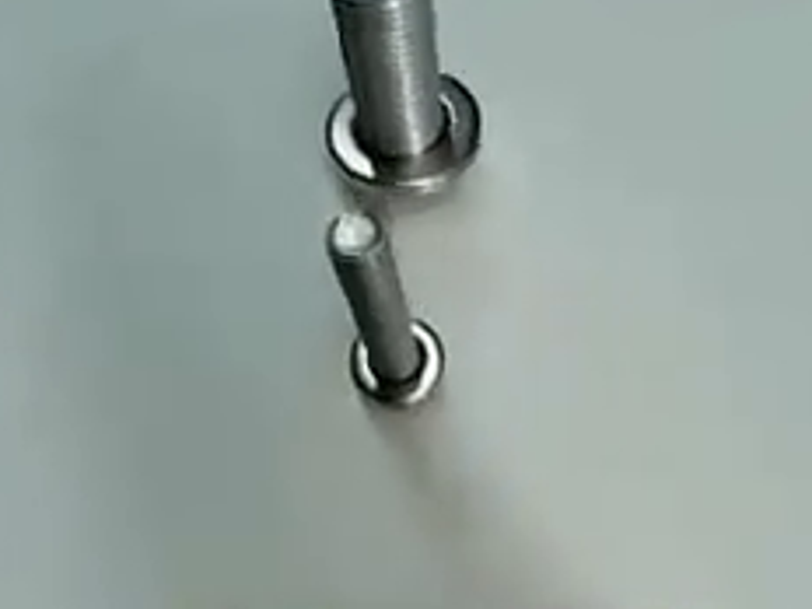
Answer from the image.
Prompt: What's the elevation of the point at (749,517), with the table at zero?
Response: 0.000 m

